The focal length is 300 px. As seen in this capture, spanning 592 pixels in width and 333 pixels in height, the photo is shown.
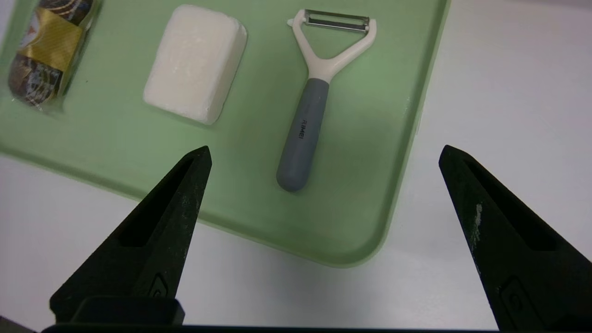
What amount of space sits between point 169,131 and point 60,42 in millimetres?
123

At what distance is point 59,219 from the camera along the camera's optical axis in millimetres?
270

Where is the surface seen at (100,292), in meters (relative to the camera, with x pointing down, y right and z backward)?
(0.025, -0.040, -0.060)

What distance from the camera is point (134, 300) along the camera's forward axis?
0.185ft

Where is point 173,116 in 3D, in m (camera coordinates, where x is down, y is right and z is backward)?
(-0.044, -0.107, -0.257)

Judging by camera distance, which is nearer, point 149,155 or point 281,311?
point 281,311

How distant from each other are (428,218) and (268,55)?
179 millimetres

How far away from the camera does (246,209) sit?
24.0 cm

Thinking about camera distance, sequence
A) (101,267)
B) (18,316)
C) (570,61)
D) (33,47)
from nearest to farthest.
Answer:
(101,267) → (570,61) → (33,47) → (18,316)

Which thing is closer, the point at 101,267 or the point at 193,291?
the point at 101,267

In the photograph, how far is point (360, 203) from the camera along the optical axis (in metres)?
0.225

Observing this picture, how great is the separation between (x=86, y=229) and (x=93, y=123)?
9.5 centimetres

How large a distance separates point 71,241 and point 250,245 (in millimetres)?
167

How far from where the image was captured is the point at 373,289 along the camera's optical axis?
220 mm

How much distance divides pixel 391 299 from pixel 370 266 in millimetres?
27

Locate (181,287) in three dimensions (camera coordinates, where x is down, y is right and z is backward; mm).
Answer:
(98, -96, -245)

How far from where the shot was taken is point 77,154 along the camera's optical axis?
0.887 ft

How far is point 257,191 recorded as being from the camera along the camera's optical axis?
0.785 ft

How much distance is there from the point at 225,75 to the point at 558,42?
0.244 meters

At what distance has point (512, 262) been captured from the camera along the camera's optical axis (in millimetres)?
74

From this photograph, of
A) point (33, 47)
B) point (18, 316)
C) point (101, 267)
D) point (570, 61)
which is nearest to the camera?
point (101, 267)

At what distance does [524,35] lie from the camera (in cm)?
21.8
